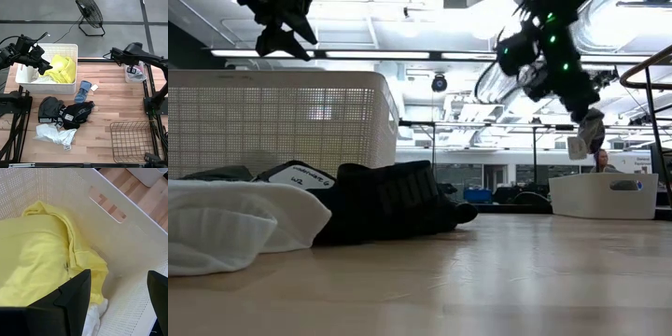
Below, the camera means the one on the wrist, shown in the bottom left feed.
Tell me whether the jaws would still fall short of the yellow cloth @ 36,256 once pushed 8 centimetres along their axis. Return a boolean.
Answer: true
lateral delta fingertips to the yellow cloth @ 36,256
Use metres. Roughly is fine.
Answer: Roughly 0.12 metres to the left.
